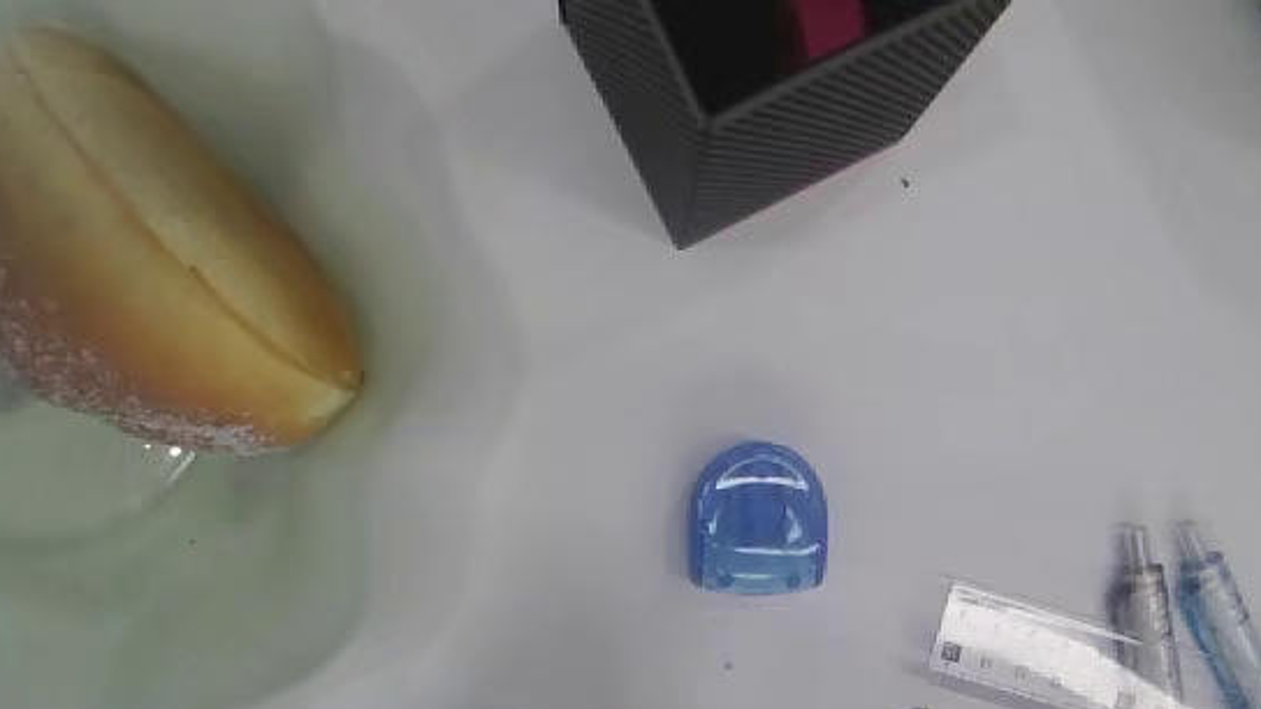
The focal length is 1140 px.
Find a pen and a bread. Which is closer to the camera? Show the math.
Pen: pixel (1211, 596), depth ≈ 31.4 cm
Bread: pixel (154, 302), depth ≈ 23.0 cm
Comparison: 23.0 < 31.4
Closer: bread
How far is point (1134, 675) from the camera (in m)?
0.32
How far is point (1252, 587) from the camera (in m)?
0.32
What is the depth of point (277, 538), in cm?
30.1
